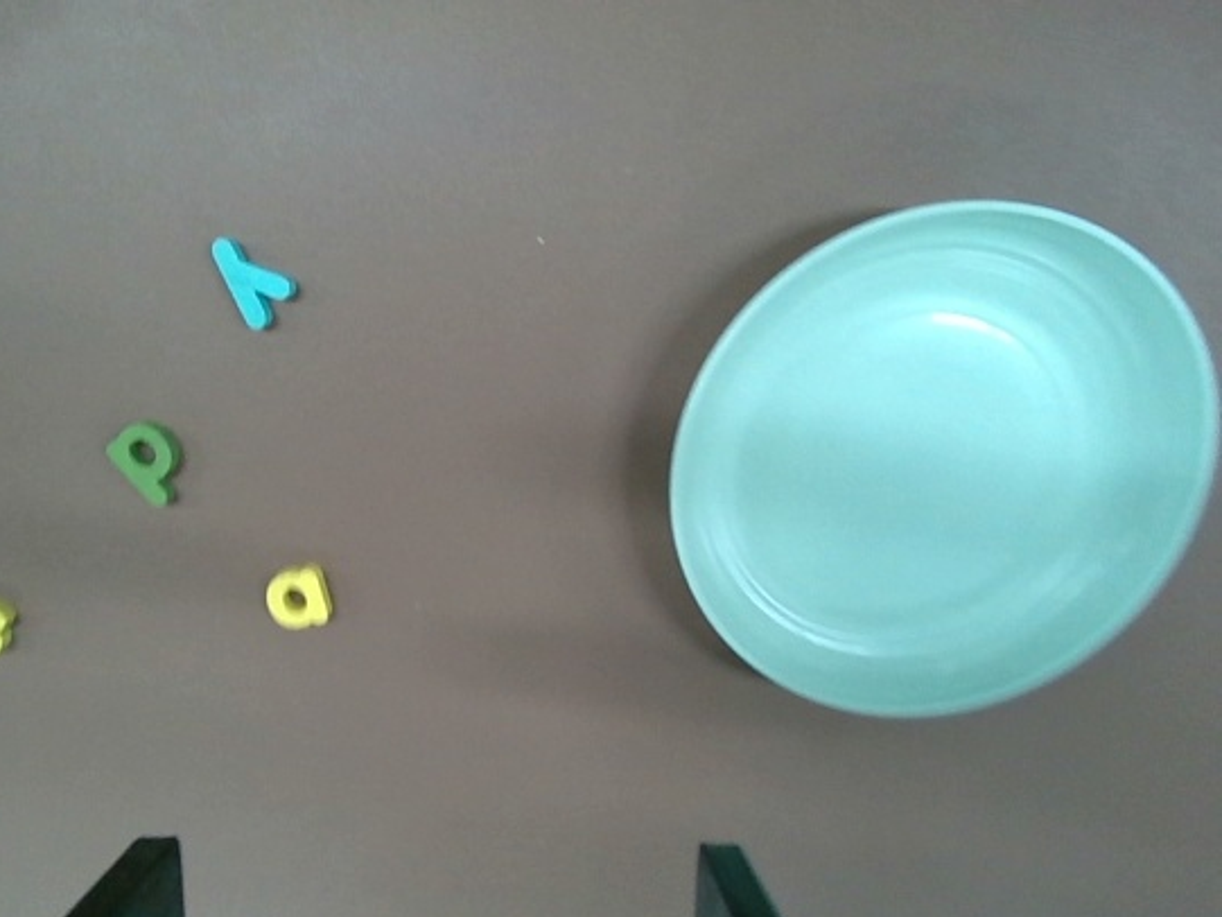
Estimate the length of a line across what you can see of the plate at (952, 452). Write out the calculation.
Actual size ~ 19.8 cm
Opposite edges: (743, 659), (1144, 258)
Size in pixels = sqrt((1144 - 743)**2 + (659 - 258)**2) = 567 px
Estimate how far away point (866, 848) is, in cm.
41.2
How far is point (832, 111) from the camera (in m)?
0.310
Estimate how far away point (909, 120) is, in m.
0.309
